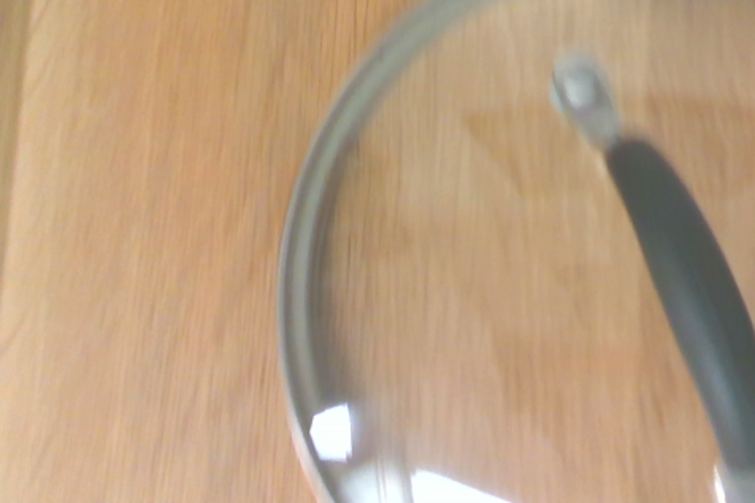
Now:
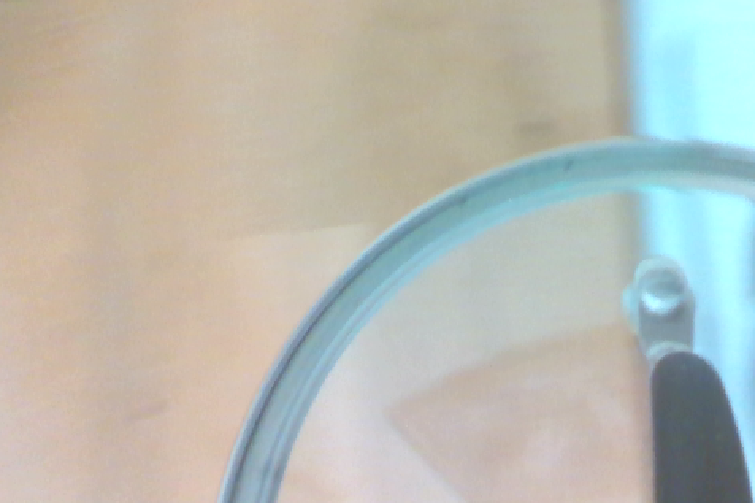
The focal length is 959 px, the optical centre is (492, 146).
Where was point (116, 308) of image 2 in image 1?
[217, 42]
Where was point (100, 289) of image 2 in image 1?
[196, 10]
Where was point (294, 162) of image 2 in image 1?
out of view
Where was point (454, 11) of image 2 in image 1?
out of view
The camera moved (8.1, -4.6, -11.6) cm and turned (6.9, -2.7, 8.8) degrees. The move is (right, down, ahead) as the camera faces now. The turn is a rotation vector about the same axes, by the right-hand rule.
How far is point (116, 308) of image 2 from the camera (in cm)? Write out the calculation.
Same point in image 1: (217, 42)
Lens distortion: small
Corrected for the turn = (217, 42) rotated by (-6.9, 2.7, -8.8) degrees = (262, 197)
Disparity in x = 262 - 116 = 146 px
Pixels from centre = 262 - 492 = -230 px
Depth = (focal length * move right - pixels from centre * move ahead) / disparity = (959 * 8.1 - (-230) * (-11.6)) / 146 = (7767.9 - 2668) / 146 = 5099.9 / 146 = 34.9 cm
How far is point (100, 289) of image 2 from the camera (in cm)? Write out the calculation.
Same point in image 1: (196, 10)
Lens distortion: small
Corrected for the turn = (196, 10) rotated by (-6.9, 2.7, -8.8) degrees = (238, 169)
Disparity in x = 238 - 100 = 138 px
Pixels from centre = 238 - 492 = -254 px
Depth = (focal length * move right - pixels from centre * move ahead) / disparity = (959 * 8.1 - (-254) * (-11.6)) / 138 = (7767.9 - 2946.4) / 138 = 4821.5 / 138 = 34.9 cm
